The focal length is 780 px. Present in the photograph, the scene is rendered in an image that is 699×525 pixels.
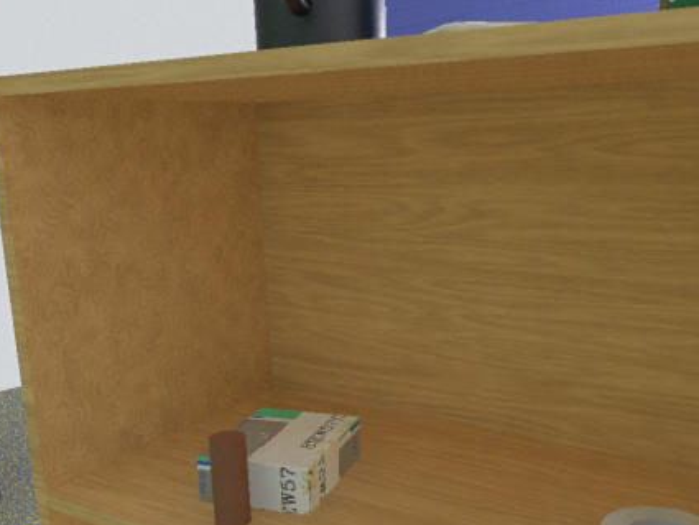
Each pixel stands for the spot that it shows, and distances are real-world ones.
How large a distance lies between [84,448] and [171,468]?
0.058 meters

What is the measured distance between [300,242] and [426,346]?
136 millimetres

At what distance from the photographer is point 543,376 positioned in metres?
0.532

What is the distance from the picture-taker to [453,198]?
0.551 m

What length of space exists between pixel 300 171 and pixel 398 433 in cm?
21.7

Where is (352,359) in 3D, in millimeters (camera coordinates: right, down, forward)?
(3, 78, 623)

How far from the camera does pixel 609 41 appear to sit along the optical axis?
262mm

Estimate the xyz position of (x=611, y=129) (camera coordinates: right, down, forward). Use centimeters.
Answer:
(16.2, -8.2, 48.3)

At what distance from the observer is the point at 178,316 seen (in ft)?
1.903

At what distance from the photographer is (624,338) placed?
497mm

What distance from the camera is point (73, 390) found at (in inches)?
19.99

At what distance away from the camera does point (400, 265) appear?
0.584m

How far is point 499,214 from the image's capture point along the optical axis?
533 mm

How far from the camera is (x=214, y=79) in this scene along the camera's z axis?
1.196ft

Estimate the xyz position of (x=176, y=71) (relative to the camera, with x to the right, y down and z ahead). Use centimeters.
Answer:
(-8.0, -8.9, 37.4)

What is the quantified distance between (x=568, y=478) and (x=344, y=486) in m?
0.141
